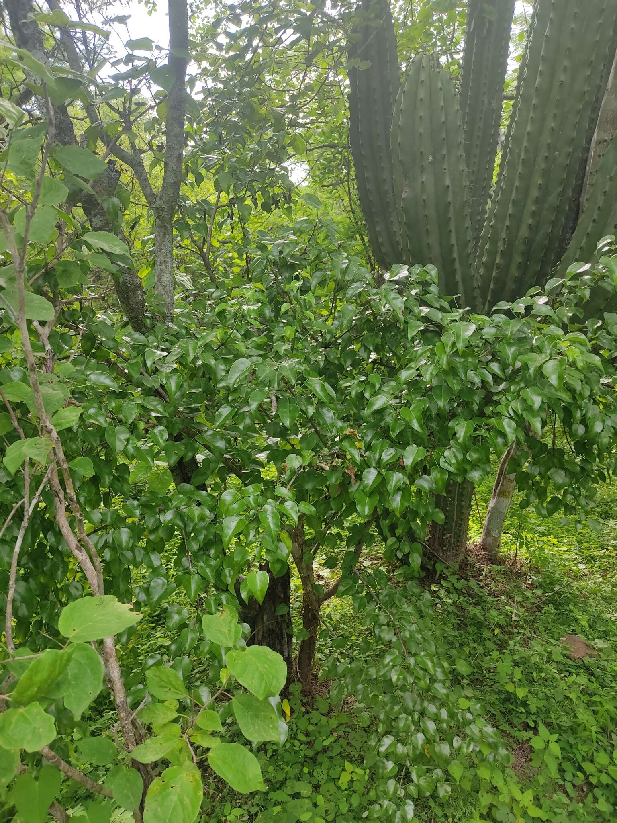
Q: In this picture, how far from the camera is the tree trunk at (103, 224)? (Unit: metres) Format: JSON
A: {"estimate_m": 2.08}
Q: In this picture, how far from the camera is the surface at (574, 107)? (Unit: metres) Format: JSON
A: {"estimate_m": 2.82}
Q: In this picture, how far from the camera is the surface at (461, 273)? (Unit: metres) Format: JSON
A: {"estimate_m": 3.03}
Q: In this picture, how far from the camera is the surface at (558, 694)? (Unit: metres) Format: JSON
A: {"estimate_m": 3.09}
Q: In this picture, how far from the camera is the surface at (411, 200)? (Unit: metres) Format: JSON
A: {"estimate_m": 3.02}
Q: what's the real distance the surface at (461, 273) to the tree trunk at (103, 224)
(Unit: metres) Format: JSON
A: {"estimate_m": 1.86}
